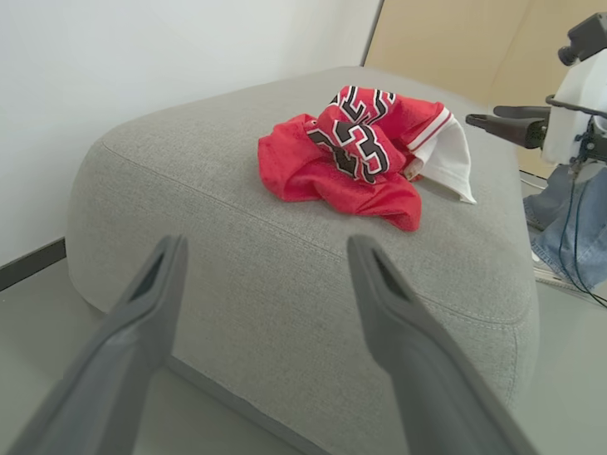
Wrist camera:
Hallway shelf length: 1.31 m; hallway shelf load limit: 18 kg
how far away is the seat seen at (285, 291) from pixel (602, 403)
774 mm

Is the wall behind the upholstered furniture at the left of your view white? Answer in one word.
Yes

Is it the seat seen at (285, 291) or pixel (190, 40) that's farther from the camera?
pixel (190, 40)

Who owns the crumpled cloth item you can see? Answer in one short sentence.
I can't tell who owns it from the photo.

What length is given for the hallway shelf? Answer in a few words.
1.31 m

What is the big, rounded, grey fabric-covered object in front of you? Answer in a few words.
An upholstered seat or ottoman.

